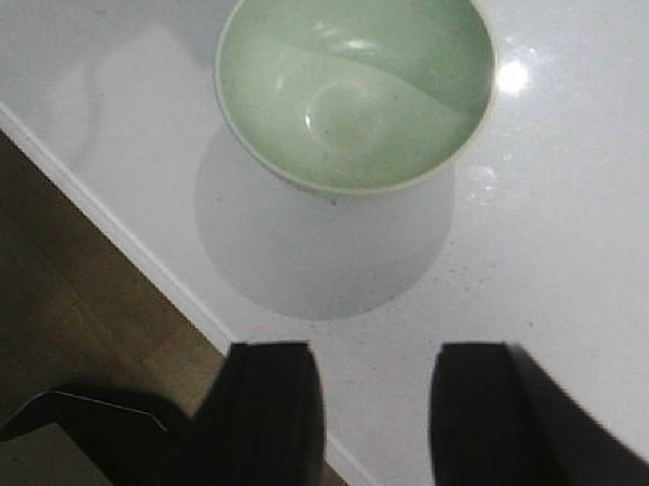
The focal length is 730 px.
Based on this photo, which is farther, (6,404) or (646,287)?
(6,404)

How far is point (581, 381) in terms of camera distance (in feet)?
1.15

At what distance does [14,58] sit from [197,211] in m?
0.14

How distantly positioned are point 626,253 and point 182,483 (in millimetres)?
334

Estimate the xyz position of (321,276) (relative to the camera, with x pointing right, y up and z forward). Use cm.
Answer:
(-0.1, -1.7, 37.1)

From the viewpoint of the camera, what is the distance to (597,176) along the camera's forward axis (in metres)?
0.38

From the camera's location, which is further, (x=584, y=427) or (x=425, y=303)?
(x=425, y=303)

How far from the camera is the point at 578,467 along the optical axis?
0.08m

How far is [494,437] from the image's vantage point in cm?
8.9

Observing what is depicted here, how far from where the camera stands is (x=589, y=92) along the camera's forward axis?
398 millimetres

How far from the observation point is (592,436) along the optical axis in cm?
8.5

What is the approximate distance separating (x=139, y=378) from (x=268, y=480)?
102.7cm

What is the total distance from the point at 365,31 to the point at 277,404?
1.087ft

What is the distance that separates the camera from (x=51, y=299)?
43.44 inches

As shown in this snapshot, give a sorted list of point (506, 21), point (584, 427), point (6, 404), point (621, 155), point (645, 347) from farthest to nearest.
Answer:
point (6, 404), point (506, 21), point (621, 155), point (645, 347), point (584, 427)

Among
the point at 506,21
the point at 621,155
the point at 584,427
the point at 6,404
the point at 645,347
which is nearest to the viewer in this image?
the point at 584,427

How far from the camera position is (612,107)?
0.39 metres

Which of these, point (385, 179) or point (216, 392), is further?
point (385, 179)

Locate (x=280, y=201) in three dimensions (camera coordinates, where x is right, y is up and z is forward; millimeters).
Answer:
(-23, 22, 385)

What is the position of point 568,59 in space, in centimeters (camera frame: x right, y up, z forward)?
(13.9, 10.4, 40.5)

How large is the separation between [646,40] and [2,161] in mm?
1034

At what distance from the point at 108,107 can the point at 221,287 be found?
12.3 centimetres

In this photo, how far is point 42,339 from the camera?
1.09 metres
